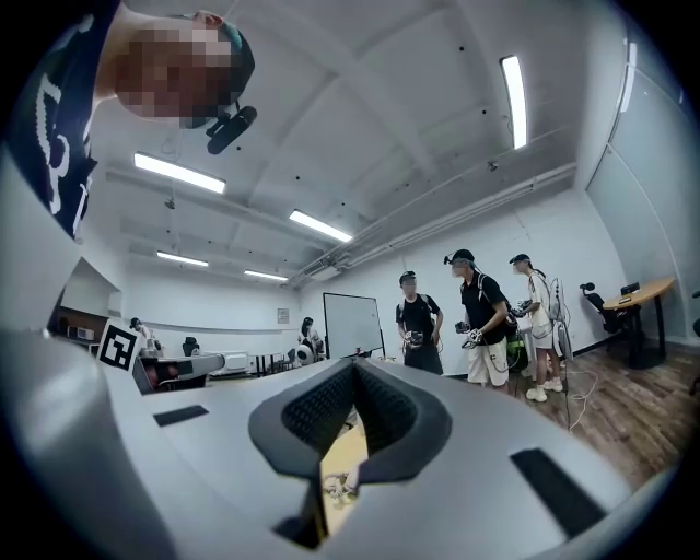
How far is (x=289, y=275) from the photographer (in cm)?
565.6

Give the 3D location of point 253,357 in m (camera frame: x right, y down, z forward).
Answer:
(-3.279, 2.616, 4.729)

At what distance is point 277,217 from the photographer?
3625 mm

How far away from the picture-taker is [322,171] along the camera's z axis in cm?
271.0

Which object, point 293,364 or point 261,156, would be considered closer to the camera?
point 261,156

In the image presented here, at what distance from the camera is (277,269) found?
17.572 ft

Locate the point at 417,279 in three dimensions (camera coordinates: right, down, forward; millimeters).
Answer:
(1449, 22, 3532)

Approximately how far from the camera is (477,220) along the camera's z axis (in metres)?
2.757

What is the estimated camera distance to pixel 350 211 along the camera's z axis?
3851mm

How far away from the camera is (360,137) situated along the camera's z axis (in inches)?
85.83

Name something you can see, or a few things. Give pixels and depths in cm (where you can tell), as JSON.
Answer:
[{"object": "whiteboard", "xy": [352, 325], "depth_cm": 253.0}, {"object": "cord", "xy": [341, 487]}]

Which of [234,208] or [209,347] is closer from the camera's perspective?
[234,208]

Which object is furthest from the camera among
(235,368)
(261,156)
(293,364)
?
(293,364)

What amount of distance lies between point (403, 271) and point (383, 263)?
2.062 feet

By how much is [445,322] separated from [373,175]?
3.215 meters

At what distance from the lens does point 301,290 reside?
22.835 feet

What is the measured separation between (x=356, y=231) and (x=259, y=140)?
3198 millimetres

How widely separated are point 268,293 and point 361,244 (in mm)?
4106
